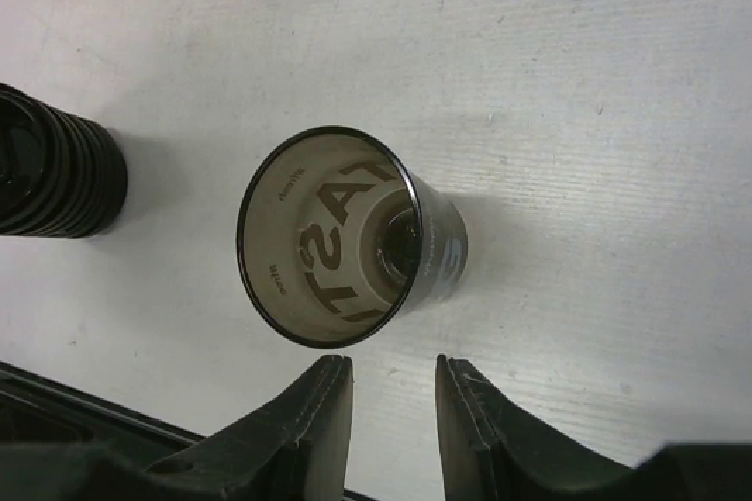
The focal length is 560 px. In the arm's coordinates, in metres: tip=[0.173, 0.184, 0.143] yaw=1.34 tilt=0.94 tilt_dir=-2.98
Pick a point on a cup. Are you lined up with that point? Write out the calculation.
Cup: pixel (347, 241)
Going straight down, the gripper lands at: (520, 306)
Error right in the image ≈ -0.086 m
Error up in the image ≈ 0.033 m
Image right, in the arm's axes = (cos(yaw), sin(yaw)) = (cos(1.34), sin(1.34)) = (0.229, 0.973)
Image up, in the arm's axes = (-sin(yaw), cos(yaw)) = (-0.973, 0.229)
Move = error right × image right + error up × image up = -0.086 × (0.229, 0.973) + 0.033 × (-0.973, 0.229) = (-0.052, -0.076) m
Target = tip + move = (0.173, 0.184) + (-0.052, -0.076) = (0.121, 0.108) m
Distance to move = √((-0.052)² + (-0.076)²) = 0.092 m
Lined up (within 0.02 m)? 0.092 ≥ 0.02, so no
